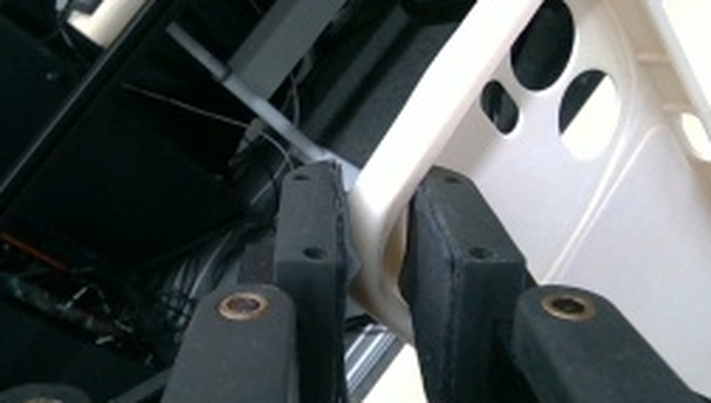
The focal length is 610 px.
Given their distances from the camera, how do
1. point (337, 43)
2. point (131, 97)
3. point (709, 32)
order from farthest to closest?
point (337, 43)
point (131, 97)
point (709, 32)

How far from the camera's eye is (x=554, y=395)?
0.066m

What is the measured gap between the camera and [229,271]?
1670mm

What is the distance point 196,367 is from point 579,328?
0.044m

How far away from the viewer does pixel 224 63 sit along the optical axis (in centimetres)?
148.1

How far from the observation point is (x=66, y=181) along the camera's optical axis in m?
1.517

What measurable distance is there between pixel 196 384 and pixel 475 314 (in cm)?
3.9

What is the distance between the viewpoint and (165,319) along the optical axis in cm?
173.3

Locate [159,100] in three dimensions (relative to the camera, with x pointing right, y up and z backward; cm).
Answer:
(-51.8, 26.7, -160.6)

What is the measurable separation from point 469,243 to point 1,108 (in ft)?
4.981

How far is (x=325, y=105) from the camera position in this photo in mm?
1867

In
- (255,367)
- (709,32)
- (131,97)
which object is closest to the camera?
(255,367)

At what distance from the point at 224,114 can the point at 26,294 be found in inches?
27.98

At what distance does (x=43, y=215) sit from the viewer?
1.584 metres

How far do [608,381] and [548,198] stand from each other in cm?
10.7

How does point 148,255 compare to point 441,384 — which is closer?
point 441,384

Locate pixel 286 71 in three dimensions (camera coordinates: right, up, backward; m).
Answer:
(-0.179, 0.333, -1.585)

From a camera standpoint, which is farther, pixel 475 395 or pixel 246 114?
pixel 246 114

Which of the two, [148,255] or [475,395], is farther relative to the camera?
[148,255]

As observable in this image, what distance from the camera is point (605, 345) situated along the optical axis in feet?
0.228

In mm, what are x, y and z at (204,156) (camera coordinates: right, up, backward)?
(-453, 134, -1828)

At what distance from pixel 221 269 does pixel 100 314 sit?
36.2 cm

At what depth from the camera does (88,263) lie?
170.2 cm
